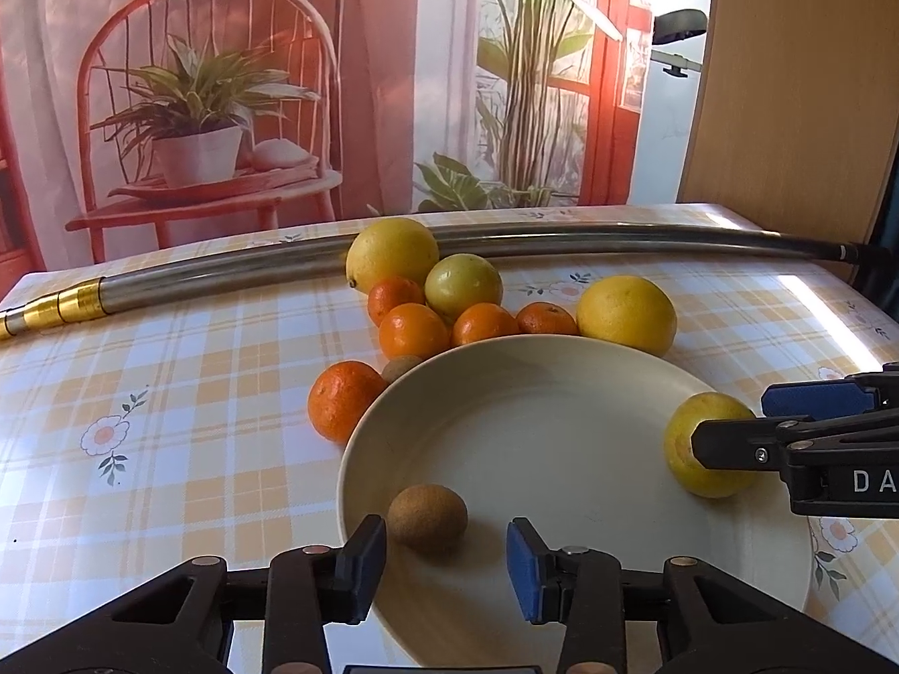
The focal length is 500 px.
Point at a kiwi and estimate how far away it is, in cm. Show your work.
Pixel: (428, 516)
Edges: (391, 504), (464, 532)
Size in the image = sqrt((464 - 391)^2 + (532 - 504)^2) = 78 px
True size ≈ 2.9 cm
Distance = focal length * true size / size in the image = 500 * 2.9 / 78 = 18.6 cm
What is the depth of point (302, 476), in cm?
21.7
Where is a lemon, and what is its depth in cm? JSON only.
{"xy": [626, 311], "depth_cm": 25.2}
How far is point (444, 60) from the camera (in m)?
0.60
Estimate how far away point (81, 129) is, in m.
0.52
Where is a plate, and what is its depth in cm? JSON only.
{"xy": [544, 429], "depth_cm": 23.6}
